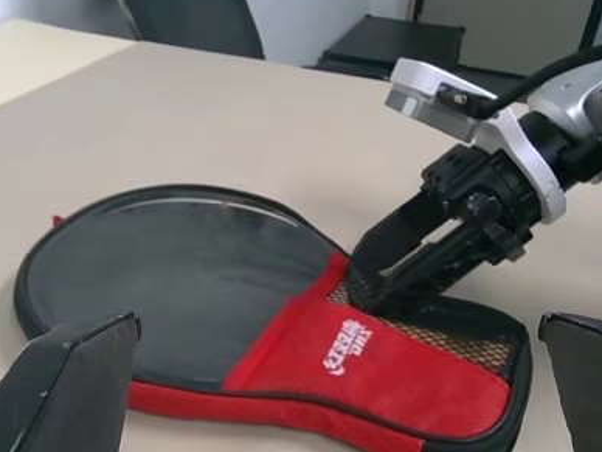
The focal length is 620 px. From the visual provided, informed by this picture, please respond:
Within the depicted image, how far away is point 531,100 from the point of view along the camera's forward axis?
32.6 centimetres

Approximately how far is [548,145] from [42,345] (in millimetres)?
290

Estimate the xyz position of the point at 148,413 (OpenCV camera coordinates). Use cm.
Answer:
(-7.2, 8.8, 28.2)

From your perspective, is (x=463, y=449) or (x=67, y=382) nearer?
(x=67, y=382)

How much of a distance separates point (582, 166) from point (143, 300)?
0.244 meters

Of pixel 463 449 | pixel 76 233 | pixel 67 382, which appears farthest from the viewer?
pixel 76 233

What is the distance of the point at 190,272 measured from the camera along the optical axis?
369mm

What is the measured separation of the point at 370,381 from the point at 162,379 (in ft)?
0.323

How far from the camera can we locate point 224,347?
1.027 feet

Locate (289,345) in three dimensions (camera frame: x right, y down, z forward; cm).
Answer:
(-0.6, 6.2, 31.3)

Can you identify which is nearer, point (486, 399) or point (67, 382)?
point (67, 382)

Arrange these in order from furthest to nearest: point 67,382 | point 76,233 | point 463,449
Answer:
1. point 76,233
2. point 463,449
3. point 67,382

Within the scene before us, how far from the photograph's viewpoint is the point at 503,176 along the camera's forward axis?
308 millimetres

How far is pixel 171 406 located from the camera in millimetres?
278

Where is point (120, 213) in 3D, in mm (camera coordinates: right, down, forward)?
(-119, -8, 406)

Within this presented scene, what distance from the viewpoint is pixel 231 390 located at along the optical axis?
0.282 meters

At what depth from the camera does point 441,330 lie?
0.332 meters

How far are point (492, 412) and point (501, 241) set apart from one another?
0.087 meters

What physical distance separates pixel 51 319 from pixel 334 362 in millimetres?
148

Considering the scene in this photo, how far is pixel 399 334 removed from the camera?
1.046 ft

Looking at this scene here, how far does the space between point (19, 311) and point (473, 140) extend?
0.834 ft

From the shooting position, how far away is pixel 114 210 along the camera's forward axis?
1.338 ft
